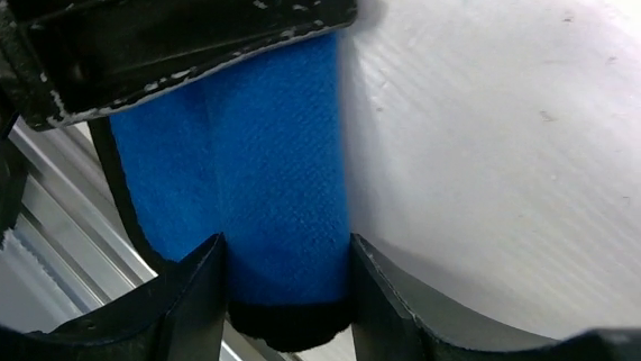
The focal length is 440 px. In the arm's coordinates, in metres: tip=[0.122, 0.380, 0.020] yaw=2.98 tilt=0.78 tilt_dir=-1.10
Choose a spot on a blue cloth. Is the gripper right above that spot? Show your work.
Blue cloth: at (232, 155)
Where the gripper would land: (286, 244)
Offset right in the picture ~ -0.010 m
Offset up in the picture ~ 0.032 m
Picture right, in the arm's axes = (cos(yaw), sin(yaw)) = (cos(2.98), sin(2.98)) = (-0.987, 0.161)
Picture up, in the arm's axes = (-sin(yaw), cos(yaw)) = (-0.161, -0.987)
Move = offset right * picture right + offset up * picture up = -0.010 * (-0.987, 0.161) + 0.032 * (-0.161, -0.987) = (0.005, -0.033) m
Goal = tip + move = (0.122, 0.380) + (0.005, -0.033) = (0.127, 0.347) m
Distance to move = sqrt(0.005**2 + (-0.033)**2) = 0.033 m
Lined up (within 0.02 m)? 0.033 >= 0.02, so no
